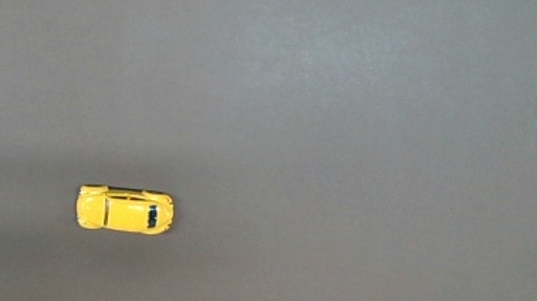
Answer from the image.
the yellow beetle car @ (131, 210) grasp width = 4.4 cm
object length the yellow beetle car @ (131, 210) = 10.1 cm
